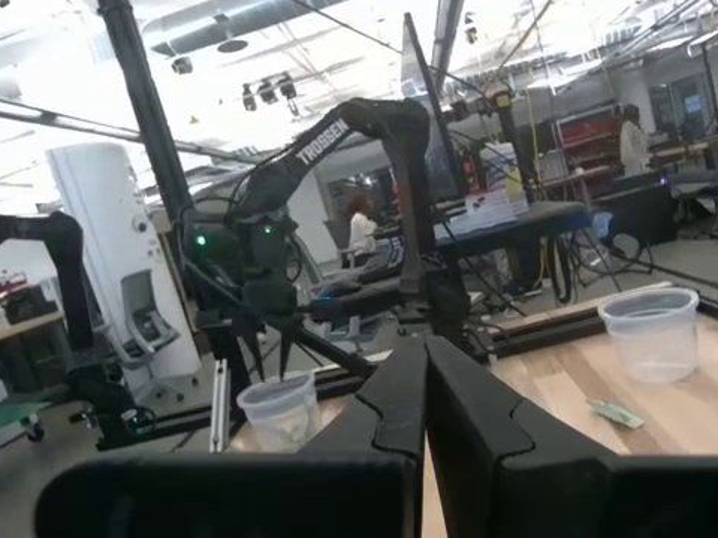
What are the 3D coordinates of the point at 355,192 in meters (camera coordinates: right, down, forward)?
(-0.029, -0.685, 4.345)

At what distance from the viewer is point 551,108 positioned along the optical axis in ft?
14.205

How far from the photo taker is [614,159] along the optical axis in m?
4.218

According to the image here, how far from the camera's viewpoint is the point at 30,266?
379.8 centimetres

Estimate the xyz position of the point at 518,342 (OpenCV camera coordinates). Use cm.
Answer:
(25.1, 11.6, 75.5)

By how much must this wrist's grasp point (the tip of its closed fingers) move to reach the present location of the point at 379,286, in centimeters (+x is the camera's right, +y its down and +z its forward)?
(4.0, 2.7, 118.8)

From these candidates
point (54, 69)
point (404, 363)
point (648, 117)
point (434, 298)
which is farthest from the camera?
point (648, 117)

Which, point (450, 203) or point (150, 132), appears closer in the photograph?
point (150, 132)

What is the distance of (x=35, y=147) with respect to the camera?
405.5cm

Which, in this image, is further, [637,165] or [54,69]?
[637,165]

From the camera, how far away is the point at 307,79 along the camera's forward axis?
14.675 feet

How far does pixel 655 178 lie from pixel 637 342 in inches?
155.87

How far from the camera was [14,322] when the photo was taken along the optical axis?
360.5 cm

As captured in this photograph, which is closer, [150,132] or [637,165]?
[150,132]

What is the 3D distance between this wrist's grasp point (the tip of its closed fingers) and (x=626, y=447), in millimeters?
432

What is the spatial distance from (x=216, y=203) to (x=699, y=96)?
4651 millimetres

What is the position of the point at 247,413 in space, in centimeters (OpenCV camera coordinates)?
(-14.1, 18.4, 62.2)

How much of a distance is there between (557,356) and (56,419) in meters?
4.364

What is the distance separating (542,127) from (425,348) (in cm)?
477.6

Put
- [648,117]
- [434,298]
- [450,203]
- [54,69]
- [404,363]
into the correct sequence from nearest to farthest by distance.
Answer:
[404,363] → [434,298] → [450,203] → [54,69] → [648,117]

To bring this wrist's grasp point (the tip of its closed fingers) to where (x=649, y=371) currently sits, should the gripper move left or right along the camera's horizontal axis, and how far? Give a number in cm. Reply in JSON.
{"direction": "right", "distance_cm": 32.0}

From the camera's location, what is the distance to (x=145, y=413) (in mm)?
890

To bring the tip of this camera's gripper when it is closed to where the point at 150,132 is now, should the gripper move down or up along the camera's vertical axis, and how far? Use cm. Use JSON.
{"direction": "up", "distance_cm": 23.2}

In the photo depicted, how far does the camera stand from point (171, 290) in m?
3.676

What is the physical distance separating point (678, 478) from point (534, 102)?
15.899ft

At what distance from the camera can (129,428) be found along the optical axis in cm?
85.4

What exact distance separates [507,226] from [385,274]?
1.151 feet
